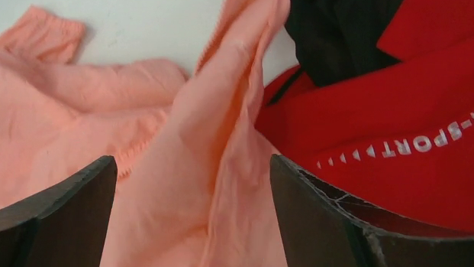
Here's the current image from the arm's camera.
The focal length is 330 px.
Test item: indicate whether the fabric near column 24, row 115 is located left or right of the gripper. left
Forward distance along the tool axis, fingertips to the fabric near column 24, row 115? about 5.0 in
